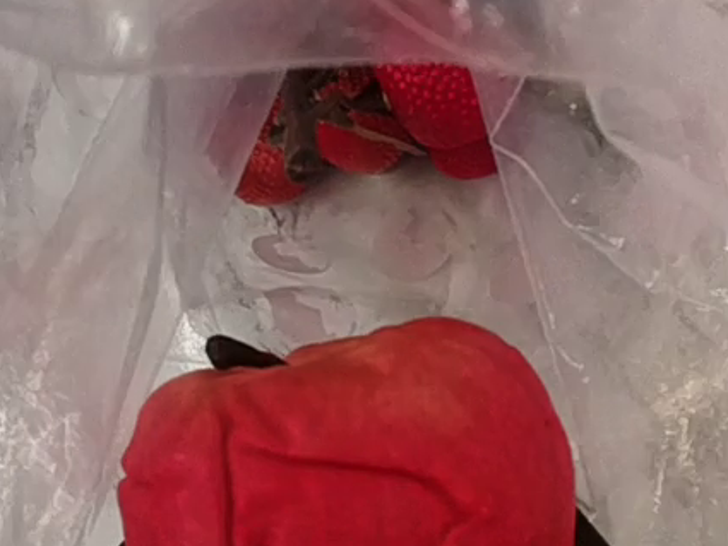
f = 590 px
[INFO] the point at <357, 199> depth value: 20 centimeters
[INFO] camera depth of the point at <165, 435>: 7 centimeters
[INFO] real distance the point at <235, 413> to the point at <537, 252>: 13 centimeters
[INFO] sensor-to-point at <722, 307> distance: 16 centimeters
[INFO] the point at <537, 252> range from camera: 18 centimeters
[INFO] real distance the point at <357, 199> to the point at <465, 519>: 15 centimeters
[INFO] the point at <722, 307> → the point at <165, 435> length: 16 centimeters
